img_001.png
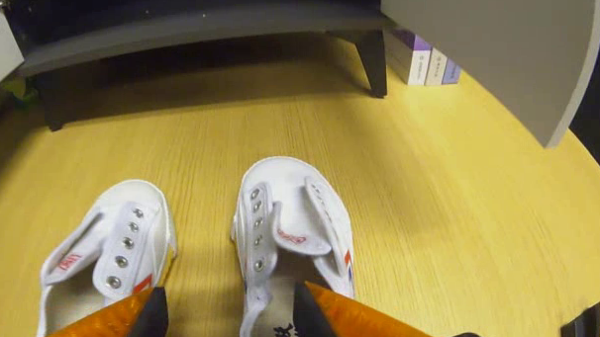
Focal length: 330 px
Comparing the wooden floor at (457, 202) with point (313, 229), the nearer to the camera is point (313, 229).
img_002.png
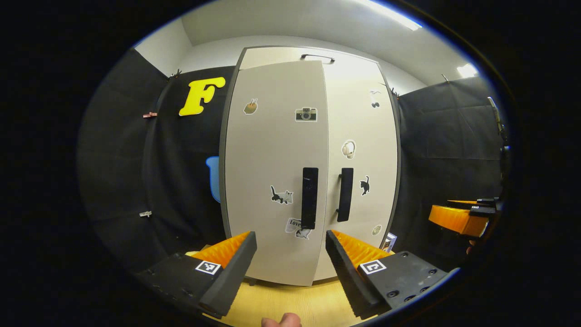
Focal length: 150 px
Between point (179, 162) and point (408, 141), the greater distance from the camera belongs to point (408, 141).
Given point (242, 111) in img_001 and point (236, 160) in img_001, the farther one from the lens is point (242, 111) in img_001.
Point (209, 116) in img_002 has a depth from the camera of 72.6 cm.
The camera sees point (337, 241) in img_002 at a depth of 11.2 cm.
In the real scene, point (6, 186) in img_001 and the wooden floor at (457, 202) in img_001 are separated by 53.3 cm, point to point.
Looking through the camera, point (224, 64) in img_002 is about 74.7 cm away.
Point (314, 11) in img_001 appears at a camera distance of 32.7 cm.
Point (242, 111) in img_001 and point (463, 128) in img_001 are 29.8 cm apart.
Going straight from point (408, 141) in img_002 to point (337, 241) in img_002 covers 116.2 cm.
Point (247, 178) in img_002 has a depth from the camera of 33.1 cm.
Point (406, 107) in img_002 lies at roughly 82.1 cm from the camera.
